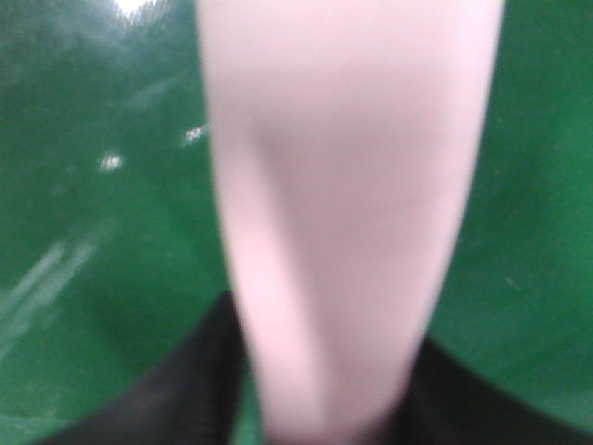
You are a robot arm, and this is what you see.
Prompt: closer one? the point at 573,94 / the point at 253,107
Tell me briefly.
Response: Should be the point at 253,107.

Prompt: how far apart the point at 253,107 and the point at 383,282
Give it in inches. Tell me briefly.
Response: 1.6 inches

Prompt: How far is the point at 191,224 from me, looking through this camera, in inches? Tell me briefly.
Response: 5.2 inches.

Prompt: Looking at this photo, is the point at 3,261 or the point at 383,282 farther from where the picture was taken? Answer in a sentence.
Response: The point at 3,261 is the farther one.

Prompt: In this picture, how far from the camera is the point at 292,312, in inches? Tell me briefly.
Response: Close to 3.4 inches.

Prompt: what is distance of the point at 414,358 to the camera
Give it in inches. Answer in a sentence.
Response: It's about 3.4 inches away.

